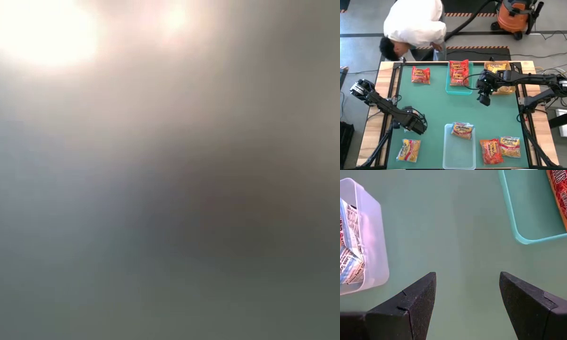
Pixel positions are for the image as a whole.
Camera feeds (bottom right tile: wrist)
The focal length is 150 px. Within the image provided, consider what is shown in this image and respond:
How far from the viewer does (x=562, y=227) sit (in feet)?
0.737

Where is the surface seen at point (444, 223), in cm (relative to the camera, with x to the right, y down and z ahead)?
(-1.6, -5.6, 27.3)

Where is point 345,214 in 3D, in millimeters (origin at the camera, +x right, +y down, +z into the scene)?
(-144, -54, 206)

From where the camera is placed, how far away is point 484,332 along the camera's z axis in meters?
0.236

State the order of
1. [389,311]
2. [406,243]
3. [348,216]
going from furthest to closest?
1. [406,243]
2. [348,216]
3. [389,311]

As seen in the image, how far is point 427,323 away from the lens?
0.278ft

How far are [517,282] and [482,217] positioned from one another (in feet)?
0.615

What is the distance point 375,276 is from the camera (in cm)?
25.1

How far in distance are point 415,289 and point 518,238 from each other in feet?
0.674

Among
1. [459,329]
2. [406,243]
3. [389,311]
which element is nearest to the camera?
[389,311]

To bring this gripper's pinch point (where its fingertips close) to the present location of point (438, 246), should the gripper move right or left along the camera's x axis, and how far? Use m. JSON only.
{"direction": "left", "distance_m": 0.040}

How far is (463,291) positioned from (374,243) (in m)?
0.171

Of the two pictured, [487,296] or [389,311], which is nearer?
[389,311]

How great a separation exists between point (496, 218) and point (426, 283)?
0.664 feet

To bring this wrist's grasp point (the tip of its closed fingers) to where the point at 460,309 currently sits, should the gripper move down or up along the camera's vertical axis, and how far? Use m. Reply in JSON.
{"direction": "down", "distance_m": 0.071}

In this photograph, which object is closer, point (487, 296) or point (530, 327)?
point (530, 327)

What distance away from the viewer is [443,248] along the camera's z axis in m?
0.268

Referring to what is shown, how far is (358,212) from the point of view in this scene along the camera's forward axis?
242mm

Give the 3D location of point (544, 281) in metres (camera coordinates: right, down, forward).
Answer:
(0.135, 0.039, 0.223)

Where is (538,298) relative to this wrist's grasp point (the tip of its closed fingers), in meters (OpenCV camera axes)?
(0.025, 0.001, -0.041)

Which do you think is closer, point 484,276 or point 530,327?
point 530,327

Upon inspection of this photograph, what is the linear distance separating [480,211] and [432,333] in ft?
0.718

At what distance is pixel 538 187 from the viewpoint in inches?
9.42

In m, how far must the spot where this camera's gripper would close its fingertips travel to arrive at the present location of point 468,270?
0.145

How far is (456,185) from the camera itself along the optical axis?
0.276m

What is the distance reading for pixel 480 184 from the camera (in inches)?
10.42
